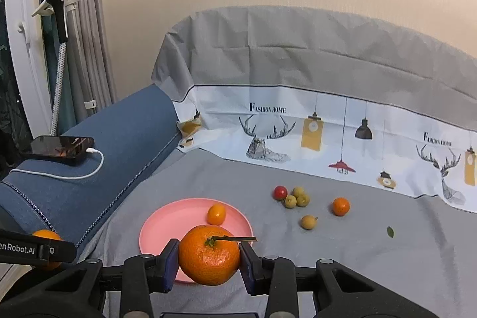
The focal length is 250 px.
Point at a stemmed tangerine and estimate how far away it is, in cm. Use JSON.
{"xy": [209, 254], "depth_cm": 12.3}
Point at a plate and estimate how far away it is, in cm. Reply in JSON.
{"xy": [166, 221], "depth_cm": 47.1}
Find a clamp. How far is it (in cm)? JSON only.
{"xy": [61, 21], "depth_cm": 58.5}
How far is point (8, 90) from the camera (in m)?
1.30
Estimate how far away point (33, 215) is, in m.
0.31
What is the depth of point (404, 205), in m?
0.47
